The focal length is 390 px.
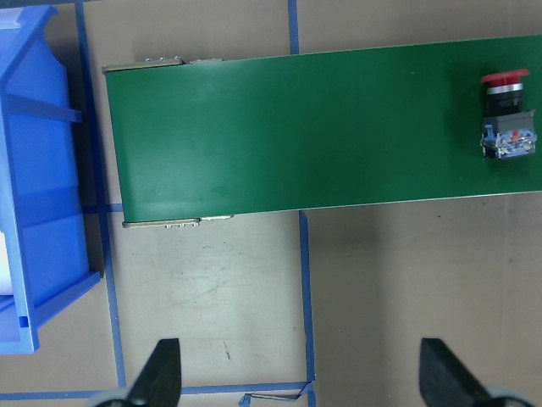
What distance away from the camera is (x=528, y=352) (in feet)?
1.58

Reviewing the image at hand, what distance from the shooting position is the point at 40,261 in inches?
14.78

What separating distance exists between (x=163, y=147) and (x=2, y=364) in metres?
0.36

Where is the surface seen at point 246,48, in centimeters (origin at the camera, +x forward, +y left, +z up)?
(44.1, 3.0, 17.6)

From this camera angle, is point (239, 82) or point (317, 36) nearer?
point (239, 82)

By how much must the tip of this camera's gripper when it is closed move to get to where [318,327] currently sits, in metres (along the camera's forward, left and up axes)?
(0.321, -0.043, -0.093)

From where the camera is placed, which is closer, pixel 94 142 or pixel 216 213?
pixel 216 213

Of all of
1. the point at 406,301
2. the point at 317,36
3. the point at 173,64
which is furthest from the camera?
the point at 406,301

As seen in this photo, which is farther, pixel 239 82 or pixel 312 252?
pixel 312 252

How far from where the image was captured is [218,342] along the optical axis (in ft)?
1.60

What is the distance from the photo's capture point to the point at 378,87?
0.38 metres

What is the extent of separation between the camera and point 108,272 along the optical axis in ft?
1.57

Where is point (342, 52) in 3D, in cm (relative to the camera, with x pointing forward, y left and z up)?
(37.7, -6.6, 14.6)

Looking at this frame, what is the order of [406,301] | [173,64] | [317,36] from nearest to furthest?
[173,64] → [317,36] → [406,301]

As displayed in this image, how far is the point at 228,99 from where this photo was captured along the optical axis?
15.14 inches

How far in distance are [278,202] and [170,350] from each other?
26.8 centimetres

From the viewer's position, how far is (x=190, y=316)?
483 millimetres

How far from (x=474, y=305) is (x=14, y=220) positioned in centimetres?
49.6

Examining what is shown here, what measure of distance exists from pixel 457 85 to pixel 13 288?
44.8 cm

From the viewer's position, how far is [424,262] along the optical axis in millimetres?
469

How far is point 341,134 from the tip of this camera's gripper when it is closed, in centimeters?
26.6

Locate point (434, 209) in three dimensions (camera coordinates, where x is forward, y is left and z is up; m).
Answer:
(0.460, -0.189, -0.005)

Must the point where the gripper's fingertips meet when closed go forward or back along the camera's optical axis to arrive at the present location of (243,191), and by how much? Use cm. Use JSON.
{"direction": "forward", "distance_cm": 23.4}

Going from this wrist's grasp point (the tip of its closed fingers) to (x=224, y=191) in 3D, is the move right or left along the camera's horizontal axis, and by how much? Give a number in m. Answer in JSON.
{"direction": "left", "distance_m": 0.061}

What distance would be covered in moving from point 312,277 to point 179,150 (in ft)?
0.71

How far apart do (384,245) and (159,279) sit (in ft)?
0.90

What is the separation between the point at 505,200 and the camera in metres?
0.46
